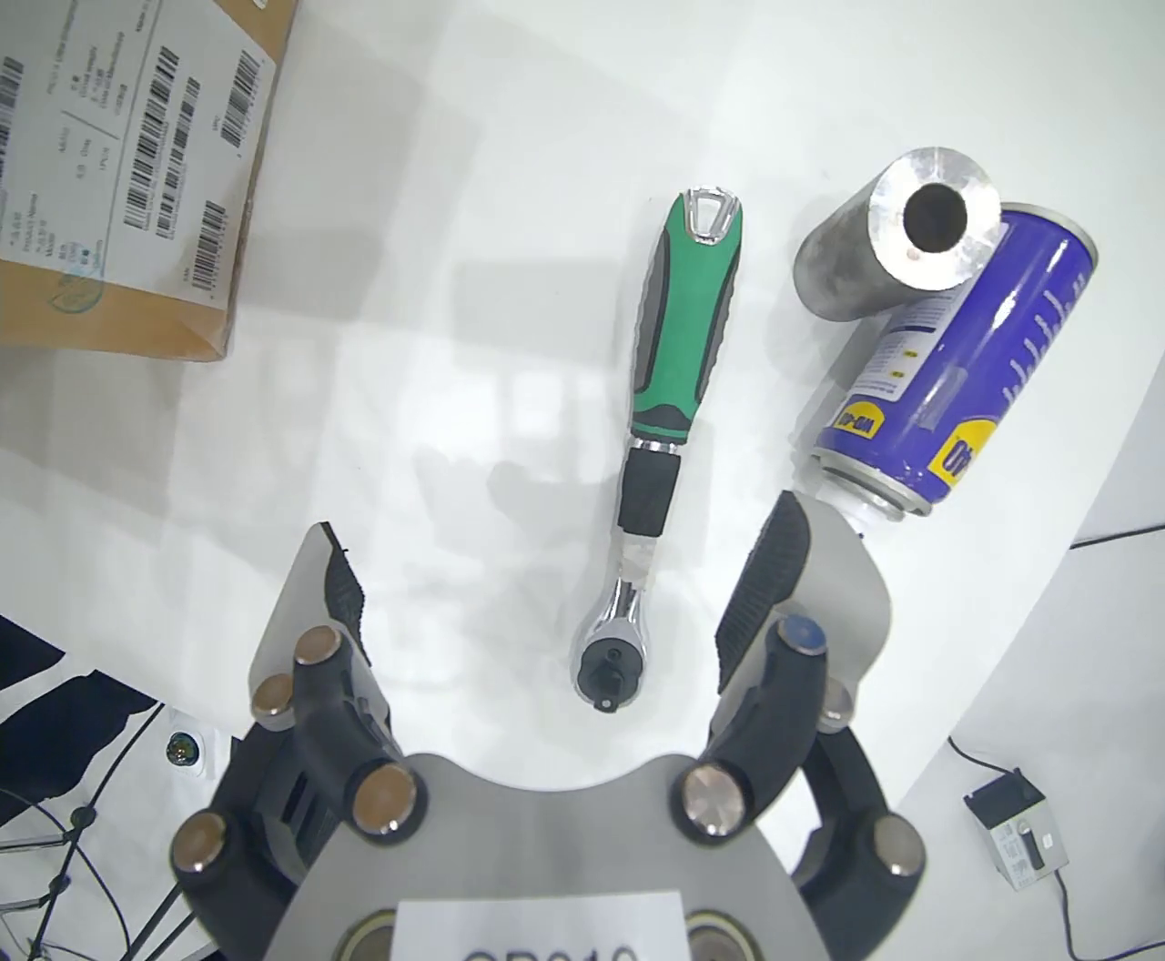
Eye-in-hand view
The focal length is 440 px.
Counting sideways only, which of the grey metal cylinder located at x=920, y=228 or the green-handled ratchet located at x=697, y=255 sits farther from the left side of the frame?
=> the grey metal cylinder
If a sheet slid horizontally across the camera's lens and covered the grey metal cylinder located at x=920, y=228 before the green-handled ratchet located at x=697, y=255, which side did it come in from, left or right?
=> right
